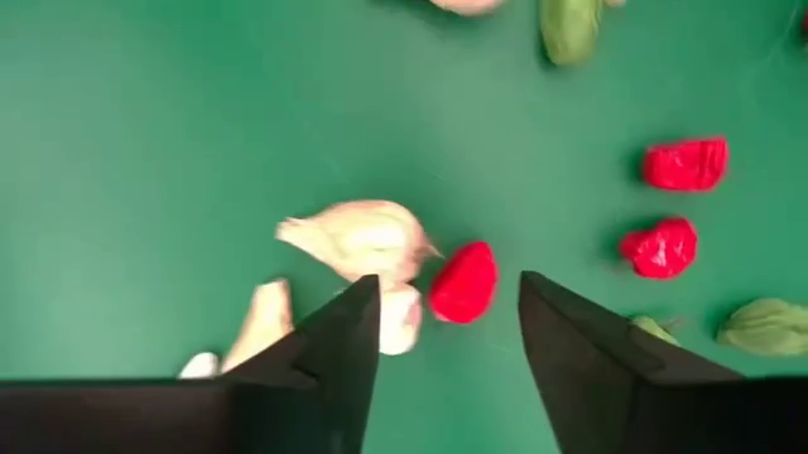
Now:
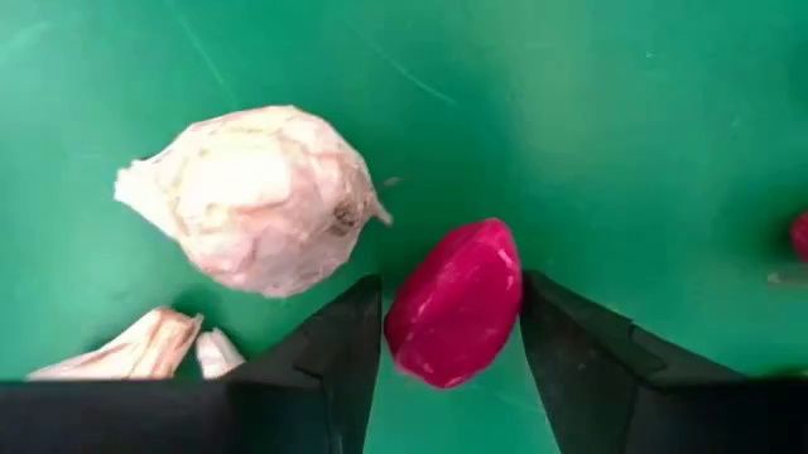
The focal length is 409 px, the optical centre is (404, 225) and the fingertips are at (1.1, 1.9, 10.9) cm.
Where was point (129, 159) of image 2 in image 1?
[285, 216]
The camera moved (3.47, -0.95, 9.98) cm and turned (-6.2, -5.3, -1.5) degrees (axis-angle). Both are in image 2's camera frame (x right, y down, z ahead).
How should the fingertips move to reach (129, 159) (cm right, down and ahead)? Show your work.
Match in image 1: (285, 216)
Lens distortion: small
With the camera's turn undone = (285, 216) rotated by (6.2, 5.3, 1.5) degrees = (325, 170)
Disparity in x = 325 - 129 = 196 px
Pixels from centre = 325 - 404 = -79 px
Depth = (focal length * move right - pixels from centre * move ahead) / disparity = (409 * 3.47 - (-79) * 9.98) / 196 = (1419.23 - (-788.42)) / 196 = 2207.65 / 196 = 11.3 cm
Right of the camera = (x - centre x) * depth / focal length = (129 - 404) * 11.3 / 409 = -7.6 cm
Down from the camera = (y - centre y) * depth / focal length = (159 - 225) * 11.3 / 409 = -1.8 cm
Offset = (right, down, depth) - fingertips = (-7.6, -1.8, 11.3) - (1.1, 1.9, 10.9) = (-8.7, -3.7, 0.4) cm
Would the fingertips close on that exact spot? no
